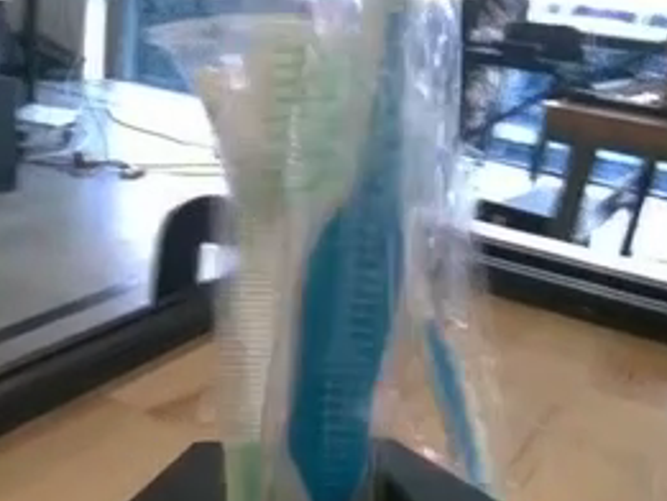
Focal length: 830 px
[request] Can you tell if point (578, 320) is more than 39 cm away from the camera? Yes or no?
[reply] yes
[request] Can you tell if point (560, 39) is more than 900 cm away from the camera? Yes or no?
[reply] no
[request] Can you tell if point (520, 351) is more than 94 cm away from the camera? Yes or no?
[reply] no
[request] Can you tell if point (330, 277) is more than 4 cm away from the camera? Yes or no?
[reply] yes
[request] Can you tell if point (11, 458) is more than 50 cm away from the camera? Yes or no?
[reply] no
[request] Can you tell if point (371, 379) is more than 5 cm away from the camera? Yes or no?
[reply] yes
